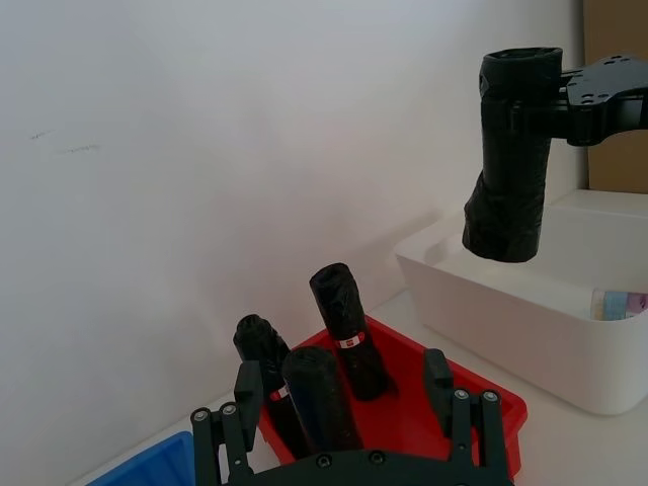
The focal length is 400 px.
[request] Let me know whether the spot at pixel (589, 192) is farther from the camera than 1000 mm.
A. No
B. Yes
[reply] A
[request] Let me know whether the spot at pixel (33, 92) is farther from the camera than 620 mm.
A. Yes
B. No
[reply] B
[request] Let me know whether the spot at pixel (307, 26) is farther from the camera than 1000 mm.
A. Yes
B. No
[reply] B
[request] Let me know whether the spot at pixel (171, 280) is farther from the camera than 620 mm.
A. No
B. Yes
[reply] A
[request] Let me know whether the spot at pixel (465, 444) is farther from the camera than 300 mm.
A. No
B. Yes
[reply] A
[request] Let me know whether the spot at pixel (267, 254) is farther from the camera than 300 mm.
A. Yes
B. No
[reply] A
